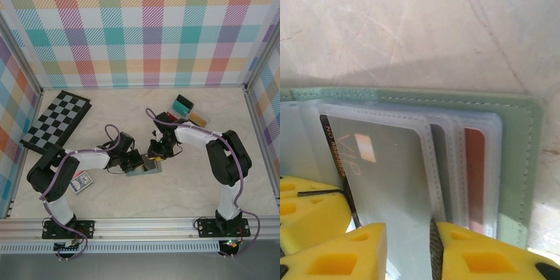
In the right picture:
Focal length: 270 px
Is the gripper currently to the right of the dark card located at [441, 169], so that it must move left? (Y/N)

N

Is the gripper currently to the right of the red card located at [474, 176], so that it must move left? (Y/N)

N

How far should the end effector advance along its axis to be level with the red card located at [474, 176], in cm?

about 1.2 centimetres

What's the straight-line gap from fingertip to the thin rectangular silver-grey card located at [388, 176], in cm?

about 2.4 centimetres

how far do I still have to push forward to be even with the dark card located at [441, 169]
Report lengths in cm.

about 1.2 centimetres

